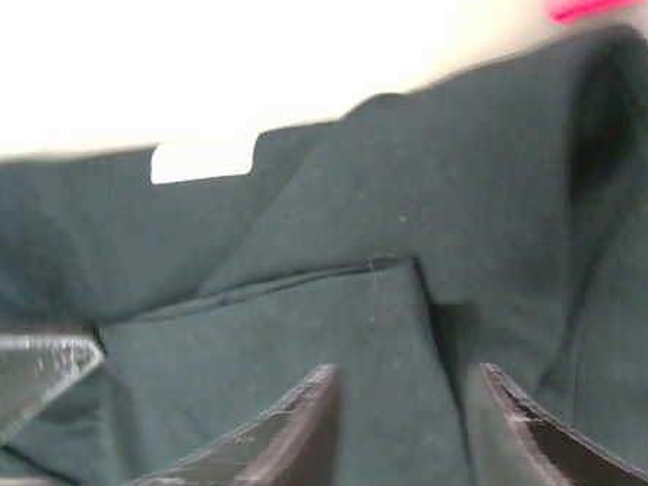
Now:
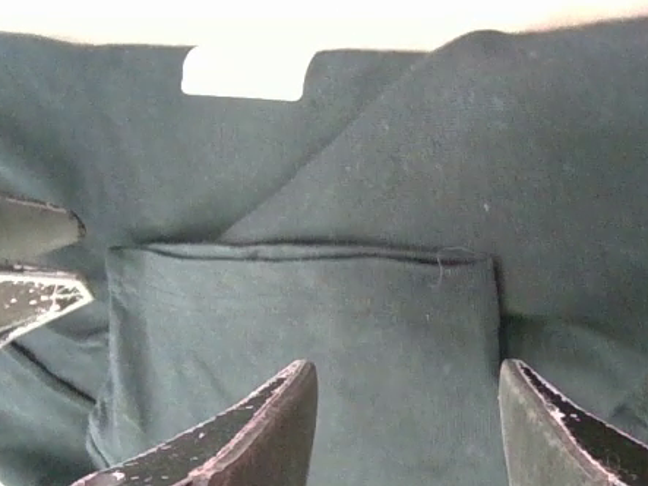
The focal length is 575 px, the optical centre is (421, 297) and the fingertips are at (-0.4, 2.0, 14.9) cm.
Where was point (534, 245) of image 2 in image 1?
[441, 239]
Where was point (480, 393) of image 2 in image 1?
[427, 381]
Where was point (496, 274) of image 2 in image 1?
[418, 270]
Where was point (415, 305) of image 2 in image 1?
[361, 312]
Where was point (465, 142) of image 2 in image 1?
[378, 172]
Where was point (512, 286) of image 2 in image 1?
[432, 277]
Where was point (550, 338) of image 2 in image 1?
[476, 322]
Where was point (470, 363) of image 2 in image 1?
[414, 355]
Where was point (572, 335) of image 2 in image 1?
[491, 315]
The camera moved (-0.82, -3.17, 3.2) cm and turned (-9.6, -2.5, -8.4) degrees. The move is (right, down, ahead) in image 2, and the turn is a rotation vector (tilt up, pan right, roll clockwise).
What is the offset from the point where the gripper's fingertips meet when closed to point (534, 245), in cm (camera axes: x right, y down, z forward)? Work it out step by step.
In image 1: (441, 239)
Lens distortion: small
Without the rotation = (441, 239) rotated by (9.6, 2.5, 8.4) degrees = (483, 145)
Shift in y = 145 - 245 = -100 px
Pixels from centre = 145 - 297 = -152 px
Depth = (focal length * move down - pixels from centre * move ahead) / shift = (575 * (-3.17) - (-152) * 3.2) / (-100) = (-1822.75 - (-486.4)) / (-100) = -1336.35 / (-100) = 13.4 cm
Right of the camera = (x - centre x) * depth / focal length = (534 - 421) * 13.4 / 575 = 2.6 cm
Down from the camera = (y - centre y) * depth / focal length = (245 - 297) * 13.4 / 575 = -1.2 cm
From the fingertips = (right, down, depth) - fingertips = (2.6, -1.2, 13.4) - (-0.4, 2.0, 14.9) = (3.0, -3.2, -1.5) cm
Is that point where the fingertips would close? no
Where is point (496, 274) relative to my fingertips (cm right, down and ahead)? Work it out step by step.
In image 1: (418, 270)
Lens distortion: small
Without the rotation = (418, 270) rotated by (9.6, 2.5, 8.4) degrees = (455, 174)
Shift in y = 174 - 274 = -100 px
Pixels from centre = 174 - 297 = -123 px
Depth = (focal length * move down - pixels from centre * move ahead) / shift = (575 * (-3.17) - (-123) * 3.2) / (-100) = (-1822.75 - (-393.6)) / (-100) = -1429.15 / (-100) = 14.3 cm
Right of the camera = (x - centre x) * depth / focal length = (496 - 421) * 14.3 / 575 = 1.9 cm
Down from the camera = (y - centre y) * depth / focal length = (274 - 297) * 14.3 / 575 = -0.6 cm
From the fingertips = (right, down, depth) - fingertips = (1.9, -0.6, 14.3) - (-0.4, 2.0, 14.9) = (2.3, -2.6, -0.6) cm
Is that point where the fingertips would close? no
